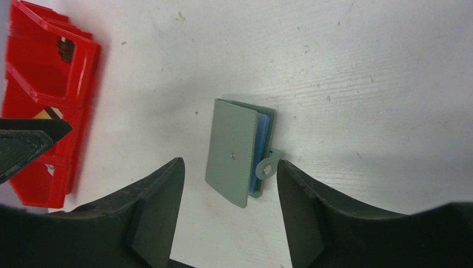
Q1. Could you estimate how far the wallet is from the camera? Answer in centimetres. Tell me briefly.
A1. 26 cm.

